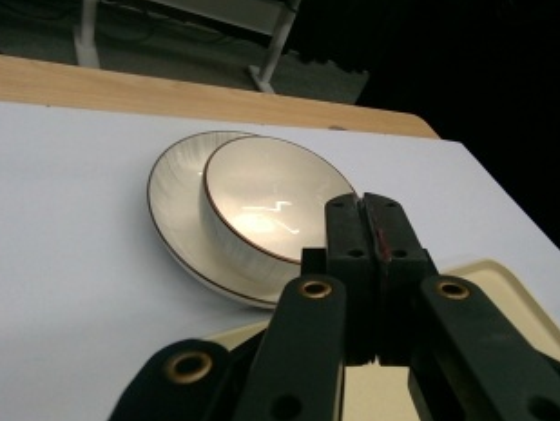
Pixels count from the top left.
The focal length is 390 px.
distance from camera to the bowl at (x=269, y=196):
30 cm
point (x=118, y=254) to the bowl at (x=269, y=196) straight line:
11 cm
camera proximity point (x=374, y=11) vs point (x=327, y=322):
Point (x=327, y=322)
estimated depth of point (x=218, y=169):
27 cm
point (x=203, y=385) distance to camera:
5 cm
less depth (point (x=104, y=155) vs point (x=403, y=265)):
Point (x=403, y=265)
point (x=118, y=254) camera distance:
27 cm
